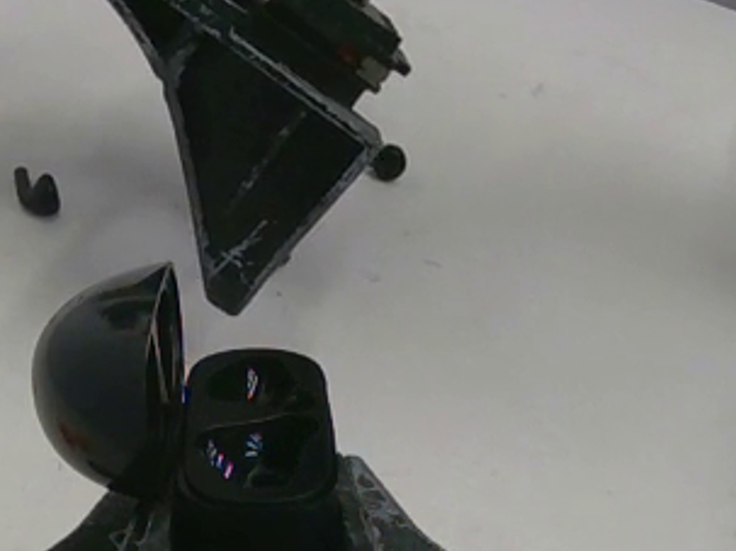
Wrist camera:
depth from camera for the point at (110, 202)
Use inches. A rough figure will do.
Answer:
Looks like 15 in.
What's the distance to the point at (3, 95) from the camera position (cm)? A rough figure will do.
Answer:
43 cm from the camera.
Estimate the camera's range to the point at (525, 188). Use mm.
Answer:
About 470 mm.
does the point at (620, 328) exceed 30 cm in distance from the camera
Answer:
yes
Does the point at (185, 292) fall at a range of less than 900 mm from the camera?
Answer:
yes
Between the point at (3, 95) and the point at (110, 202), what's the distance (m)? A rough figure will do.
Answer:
It comes to 0.09 m.
